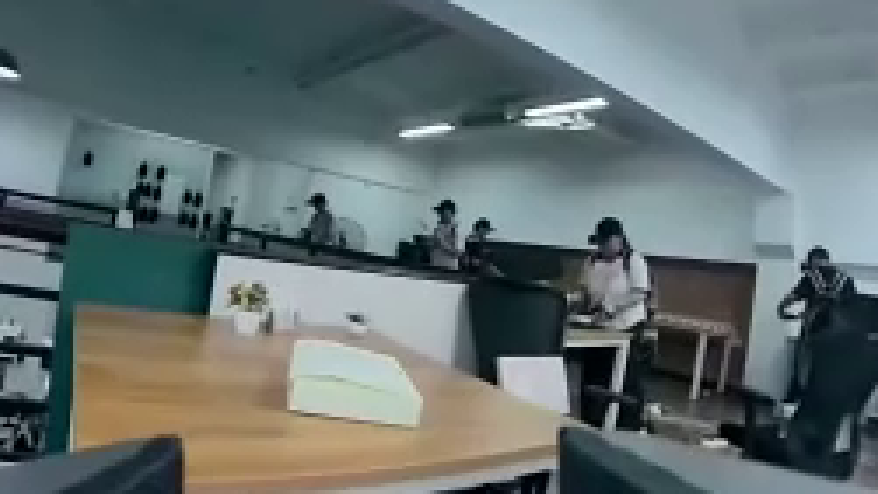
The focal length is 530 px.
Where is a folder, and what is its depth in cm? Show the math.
Location: (355, 387)
Edge pixels: (289, 373), (417, 391)
Span in pixels = √((417 − 289)² + (391 − 373)²) = 129 px
True span ≈ 23.9 cm
Distance from the camera = focal length × true span / span in pixels = 530 × 23.9 / 129 = 98.2 cm
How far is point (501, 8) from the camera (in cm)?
235.7
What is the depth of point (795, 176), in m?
4.424
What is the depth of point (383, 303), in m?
1.921
